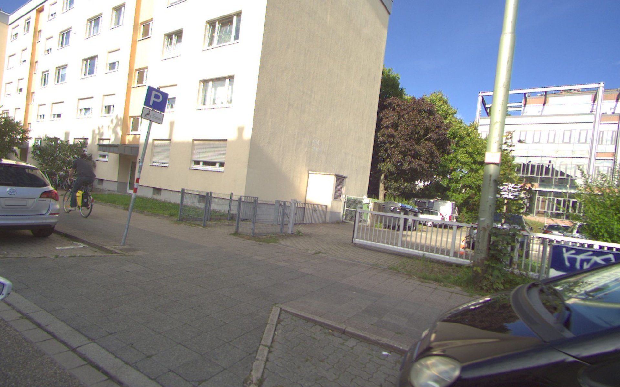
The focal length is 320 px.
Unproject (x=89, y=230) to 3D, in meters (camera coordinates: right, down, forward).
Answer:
(-5.35, 0.65, 7.69)

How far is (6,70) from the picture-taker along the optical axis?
109 feet

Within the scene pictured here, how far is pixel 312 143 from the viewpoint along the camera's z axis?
55.4 feet

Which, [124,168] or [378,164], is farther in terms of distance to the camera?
[378,164]

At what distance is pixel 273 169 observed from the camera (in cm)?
1451

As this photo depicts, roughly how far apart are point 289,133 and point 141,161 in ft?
29.3

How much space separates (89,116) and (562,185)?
152 feet

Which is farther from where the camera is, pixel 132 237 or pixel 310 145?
pixel 310 145

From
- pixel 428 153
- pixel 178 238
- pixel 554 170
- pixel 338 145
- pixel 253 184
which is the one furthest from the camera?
pixel 554 170

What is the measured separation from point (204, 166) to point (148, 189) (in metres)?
4.67

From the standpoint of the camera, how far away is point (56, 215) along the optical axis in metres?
6.11

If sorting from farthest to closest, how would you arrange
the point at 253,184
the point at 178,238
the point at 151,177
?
the point at 151,177 > the point at 253,184 > the point at 178,238

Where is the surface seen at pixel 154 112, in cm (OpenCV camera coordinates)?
(-323, -178, 655)

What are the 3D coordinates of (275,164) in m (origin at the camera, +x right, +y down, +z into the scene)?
(-1.63, -1.68, 14.64)

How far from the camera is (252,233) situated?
30.6 ft

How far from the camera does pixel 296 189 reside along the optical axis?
16.2 meters

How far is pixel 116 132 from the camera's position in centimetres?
1956

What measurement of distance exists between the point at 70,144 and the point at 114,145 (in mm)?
5456

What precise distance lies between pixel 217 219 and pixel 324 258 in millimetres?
6227

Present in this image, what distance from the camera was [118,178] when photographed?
19.2 meters

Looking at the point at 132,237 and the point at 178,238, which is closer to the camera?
the point at 132,237

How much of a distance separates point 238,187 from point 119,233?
6.11 m

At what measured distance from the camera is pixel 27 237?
6080 mm
